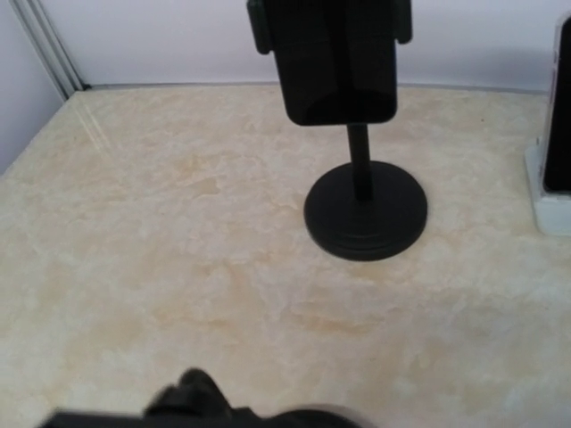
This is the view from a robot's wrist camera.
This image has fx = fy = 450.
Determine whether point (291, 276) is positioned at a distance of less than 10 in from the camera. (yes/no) No.
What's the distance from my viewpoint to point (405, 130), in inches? 19.0 in.
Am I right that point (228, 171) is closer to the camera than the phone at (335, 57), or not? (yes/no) No.
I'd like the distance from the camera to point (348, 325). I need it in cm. 34.6 cm.
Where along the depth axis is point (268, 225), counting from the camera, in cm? 43.1 cm.
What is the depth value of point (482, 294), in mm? 339 mm.
